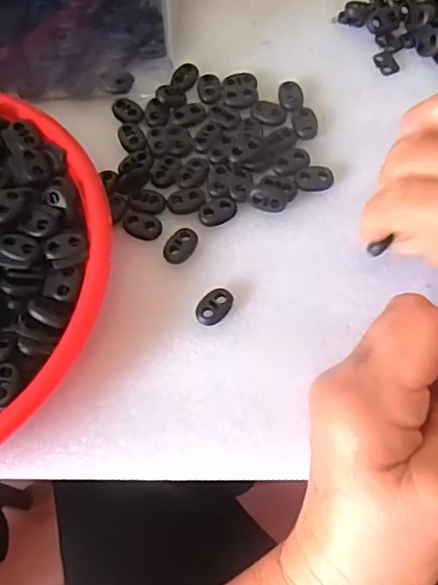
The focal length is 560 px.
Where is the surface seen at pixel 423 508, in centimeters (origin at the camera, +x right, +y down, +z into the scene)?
(7.0, 7.4, 19.0)

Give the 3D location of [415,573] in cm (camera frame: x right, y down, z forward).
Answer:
(7.0, 10.0, 19.7)

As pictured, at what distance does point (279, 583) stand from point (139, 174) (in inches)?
8.92

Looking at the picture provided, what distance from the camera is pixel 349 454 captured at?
0.197 m

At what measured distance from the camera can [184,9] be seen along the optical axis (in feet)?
1.244

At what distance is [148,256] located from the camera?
1.030 ft

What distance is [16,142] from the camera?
315 millimetres

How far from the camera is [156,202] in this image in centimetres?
32.4

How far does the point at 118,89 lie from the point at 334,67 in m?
0.137

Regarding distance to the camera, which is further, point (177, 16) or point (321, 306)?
point (177, 16)

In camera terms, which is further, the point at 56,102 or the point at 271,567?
the point at 56,102

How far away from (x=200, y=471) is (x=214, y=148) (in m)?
0.185

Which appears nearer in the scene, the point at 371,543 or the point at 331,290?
the point at 371,543

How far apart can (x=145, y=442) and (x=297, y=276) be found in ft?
0.382

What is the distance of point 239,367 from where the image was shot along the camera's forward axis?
0.285 m

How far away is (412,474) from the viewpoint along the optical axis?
19.3 centimetres

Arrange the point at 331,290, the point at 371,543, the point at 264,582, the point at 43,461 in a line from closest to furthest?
the point at 371,543
the point at 264,582
the point at 43,461
the point at 331,290

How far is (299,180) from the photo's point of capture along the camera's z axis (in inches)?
12.80

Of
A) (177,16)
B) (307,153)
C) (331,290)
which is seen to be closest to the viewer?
(331,290)

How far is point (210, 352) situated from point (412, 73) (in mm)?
221

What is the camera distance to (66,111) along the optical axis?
35.1 cm

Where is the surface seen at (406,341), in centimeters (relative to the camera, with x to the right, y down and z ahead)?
(6.9, 1.8, 20.7)

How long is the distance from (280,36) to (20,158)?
190 millimetres
